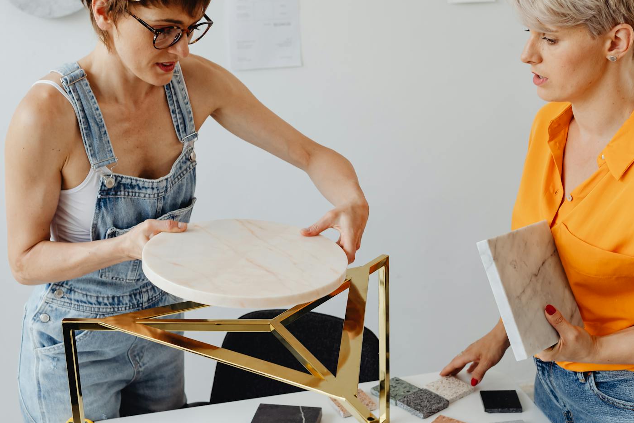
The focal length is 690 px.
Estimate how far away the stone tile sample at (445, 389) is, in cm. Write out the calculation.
Endpoints: (423, 388), (474, 389)
True size ≈ 11.8 cm
Apparent size = √((474 - 423)² + (389 - 388)²) = 51 px
Depth = focal length × true size / apparent size = 690 × 11.8 / 51 = 159.6 cm
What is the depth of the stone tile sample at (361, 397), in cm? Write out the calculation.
Endpoints: (337, 410), (373, 398)
True size ≈ 8.5 cm
Apparent size = √((373 - 337)² + (410 - 398)²) = 38 px
Depth = focal length × true size / apparent size = 690 × 8.5 / 38 = 154.3 cm
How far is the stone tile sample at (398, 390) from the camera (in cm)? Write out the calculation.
Endpoints: (371, 392), (420, 388)
True size ≈ 11.4 cm
Apparent size = √((420 - 371)² + (392 - 388)²) = 49 px
Depth = focal length × true size / apparent size = 690 × 11.4 / 49 = 160.5 cm
